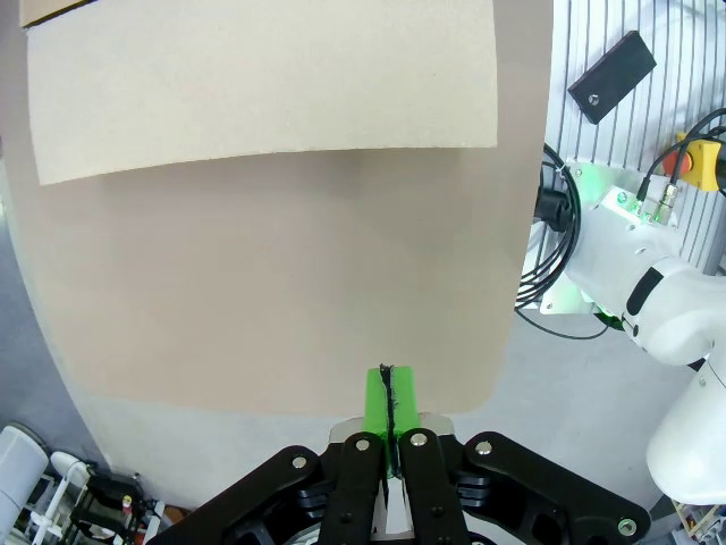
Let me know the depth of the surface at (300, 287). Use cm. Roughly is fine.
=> 42
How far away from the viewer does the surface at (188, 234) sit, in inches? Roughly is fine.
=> 15
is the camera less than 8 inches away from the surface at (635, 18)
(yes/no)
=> No.
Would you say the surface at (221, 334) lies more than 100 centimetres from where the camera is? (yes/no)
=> No.
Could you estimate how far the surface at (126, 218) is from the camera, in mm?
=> 383
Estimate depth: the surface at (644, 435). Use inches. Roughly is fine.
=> 68
